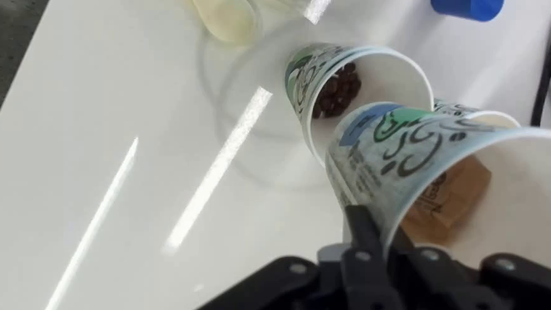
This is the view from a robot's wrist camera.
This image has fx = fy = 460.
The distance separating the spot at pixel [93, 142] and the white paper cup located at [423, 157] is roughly 31 cm.
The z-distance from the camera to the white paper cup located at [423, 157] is 15 cm.
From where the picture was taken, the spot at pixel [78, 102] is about 37 cm away.
